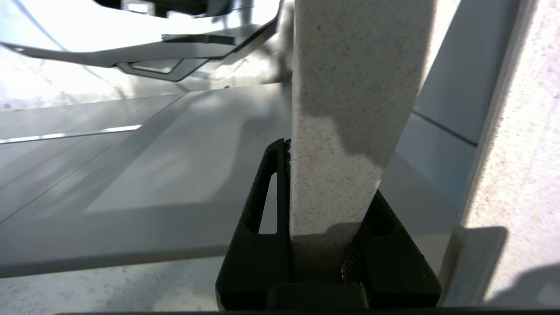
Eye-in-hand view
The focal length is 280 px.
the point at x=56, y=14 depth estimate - 0.638 metres
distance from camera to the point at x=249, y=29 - 0.597 metres
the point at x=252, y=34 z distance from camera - 0.604 metres
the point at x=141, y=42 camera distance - 0.626 metres
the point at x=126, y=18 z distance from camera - 0.609 metres
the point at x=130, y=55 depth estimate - 0.645 metres
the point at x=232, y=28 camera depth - 0.593 metres
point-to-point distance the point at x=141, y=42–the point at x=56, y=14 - 0.212 metres
